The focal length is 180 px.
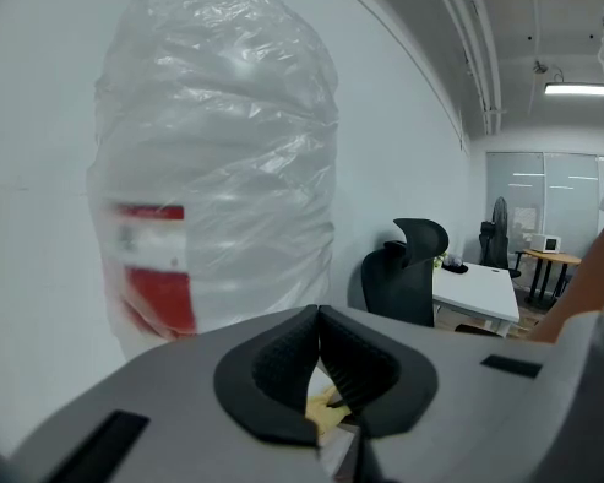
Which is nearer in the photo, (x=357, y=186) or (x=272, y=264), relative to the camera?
(x=272, y=264)

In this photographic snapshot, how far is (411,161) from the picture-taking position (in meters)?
0.745

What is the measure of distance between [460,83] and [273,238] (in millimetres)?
3413

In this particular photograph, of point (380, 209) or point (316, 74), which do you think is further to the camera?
point (380, 209)

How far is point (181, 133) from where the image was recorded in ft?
0.244

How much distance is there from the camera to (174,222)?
3.69 inches

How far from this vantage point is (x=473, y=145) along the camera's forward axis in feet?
6.909

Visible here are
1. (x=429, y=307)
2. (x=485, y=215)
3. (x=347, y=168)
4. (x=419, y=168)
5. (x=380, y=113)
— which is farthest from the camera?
(x=485, y=215)

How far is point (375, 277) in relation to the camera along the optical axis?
560 mm

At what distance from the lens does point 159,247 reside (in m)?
0.097

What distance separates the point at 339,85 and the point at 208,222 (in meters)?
0.575

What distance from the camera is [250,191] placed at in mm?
99

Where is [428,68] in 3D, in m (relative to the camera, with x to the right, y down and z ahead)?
(0.937, -1.269, 0.829)

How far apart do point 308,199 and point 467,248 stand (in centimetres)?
314.8

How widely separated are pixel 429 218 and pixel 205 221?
1.212m

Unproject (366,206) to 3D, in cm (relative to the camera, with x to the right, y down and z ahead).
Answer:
(21.4, -11.3, 57.7)

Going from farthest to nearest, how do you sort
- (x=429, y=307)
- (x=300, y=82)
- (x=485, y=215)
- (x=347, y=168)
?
1. (x=485, y=215)
2. (x=429, y=307)
3. (x=347, y=168)
4. (x=300, y=82)

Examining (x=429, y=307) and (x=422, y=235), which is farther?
(x=429, y=307)

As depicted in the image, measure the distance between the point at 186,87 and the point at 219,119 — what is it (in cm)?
2.4

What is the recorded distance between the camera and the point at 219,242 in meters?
0.103

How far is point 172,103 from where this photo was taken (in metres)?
0.066

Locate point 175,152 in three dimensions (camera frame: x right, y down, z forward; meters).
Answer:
(-0.066, -0.044, 0.078)
